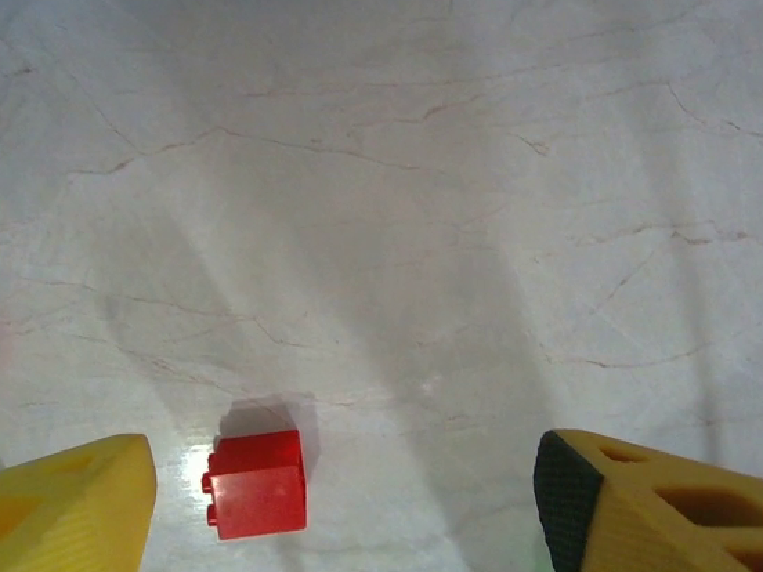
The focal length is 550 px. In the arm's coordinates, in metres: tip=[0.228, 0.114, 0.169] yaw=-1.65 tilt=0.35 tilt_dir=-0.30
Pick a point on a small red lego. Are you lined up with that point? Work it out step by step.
Small red lego: pixel (257, 481)
Going straight down, the gripper lands at: (317, 292)
Offset right in the image ≈ -0.028 m
Offset up in the image ≈ -0.076 m
Image right, in the arm's axes = (cos(yaw), sin(yaw)) = (cos(-1.65), sin(-1.65)) = (-0.079, -0.997)
Image up, in the arm's axes = (-sin(yaw), cos(yaw)) = (0.997, -0.079)
Move = offset right × image right + offset up × image up = -0.028 × (-0.079, -0.997) + (-0.076) × (0.997, -0.079) = (-0.074, 0.034) m
Target = tip + move = (0.228, 0.114) + (-0.074, 0.034) = (0.154, 0.148) m
Length of the move = √((-0.074)² + 0.034²) = 0.081 m
Lined up (within 0.02 m)? 0.081 ≥ 0.02, so no
